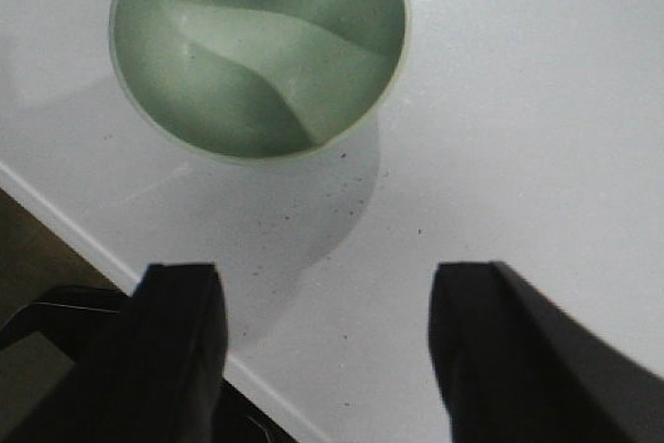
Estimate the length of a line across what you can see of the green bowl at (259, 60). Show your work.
Actual size ≈ 12.7 cm
Edge pixels: (125, 90), (404, 3)
Size in pixels = √((404 - 125)² + (90 - 3)²) = 292 px
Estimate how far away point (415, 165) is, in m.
0.322
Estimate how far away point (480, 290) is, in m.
0.102
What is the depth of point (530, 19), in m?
0.344
